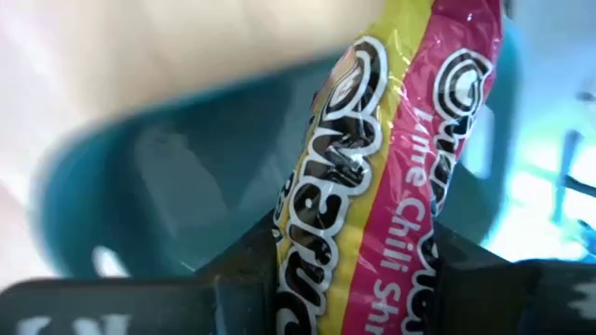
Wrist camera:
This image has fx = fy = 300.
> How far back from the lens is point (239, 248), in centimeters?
7.2 cm
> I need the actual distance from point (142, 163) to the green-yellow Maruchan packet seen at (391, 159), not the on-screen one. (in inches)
5.8 in
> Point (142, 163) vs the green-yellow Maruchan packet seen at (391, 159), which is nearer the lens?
the green-yellow Maruchan packet seen at (391, 159)
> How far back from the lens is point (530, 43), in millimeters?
285 mm
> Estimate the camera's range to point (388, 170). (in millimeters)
68 mm
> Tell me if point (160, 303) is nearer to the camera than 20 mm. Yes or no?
no
